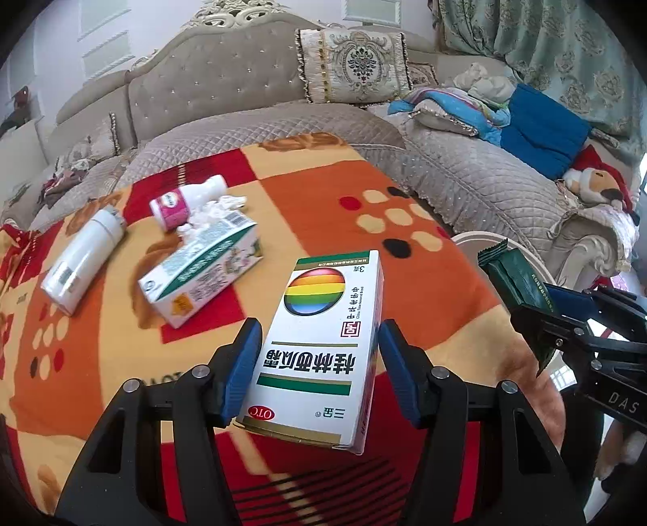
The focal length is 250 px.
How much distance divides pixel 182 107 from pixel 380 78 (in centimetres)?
118.5

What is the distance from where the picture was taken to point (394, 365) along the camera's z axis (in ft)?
0.29

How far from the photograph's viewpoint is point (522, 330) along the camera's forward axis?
109 millimetres

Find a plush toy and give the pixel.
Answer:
(594, 186)

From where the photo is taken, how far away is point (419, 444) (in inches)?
5.16

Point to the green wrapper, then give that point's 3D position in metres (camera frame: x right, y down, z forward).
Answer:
(517,279), at (0.128, 0.010, 0.124)

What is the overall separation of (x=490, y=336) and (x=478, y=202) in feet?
2.44

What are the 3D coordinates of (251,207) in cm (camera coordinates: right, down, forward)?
(-9.2, -7.7, 32.2)

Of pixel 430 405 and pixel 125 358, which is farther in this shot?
pixel 125 358

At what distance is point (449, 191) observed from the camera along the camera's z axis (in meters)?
0.88

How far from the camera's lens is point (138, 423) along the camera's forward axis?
1.87 inches

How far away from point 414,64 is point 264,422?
81.41 inches

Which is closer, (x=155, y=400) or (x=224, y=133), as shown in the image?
(x=155, y=400)

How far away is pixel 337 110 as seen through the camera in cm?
105.3

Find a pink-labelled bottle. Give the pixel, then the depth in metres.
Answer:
(182, 202), 0.281 metres

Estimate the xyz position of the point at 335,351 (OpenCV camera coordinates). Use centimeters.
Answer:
(0.6, 3.4, 9.3)

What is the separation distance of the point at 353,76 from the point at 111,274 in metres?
1.47

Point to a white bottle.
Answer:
[83, 261]

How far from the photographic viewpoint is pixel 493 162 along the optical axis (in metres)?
0.68

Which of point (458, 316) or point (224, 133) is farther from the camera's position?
point (224, 133)

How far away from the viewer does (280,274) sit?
242 mm

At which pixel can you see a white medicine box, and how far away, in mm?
(323, 344), 97 mm
